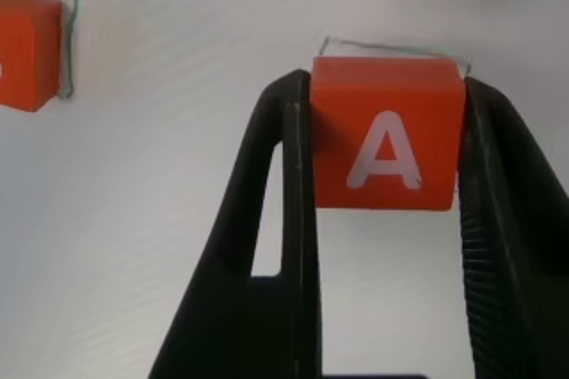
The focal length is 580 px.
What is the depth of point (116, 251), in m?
0.199
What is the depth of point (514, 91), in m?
0.165
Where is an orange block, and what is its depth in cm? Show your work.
Location: (386, 102)
Edges: (387, 59), (387, 209)
Apparent size = 209 - 59 = 150 px
Physical size ≈ 3.1 cm
Depth = focal length × physical size / apparent size = 580 × 3.1 / 150 = 12.0 cm
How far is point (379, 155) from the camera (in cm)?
11.5
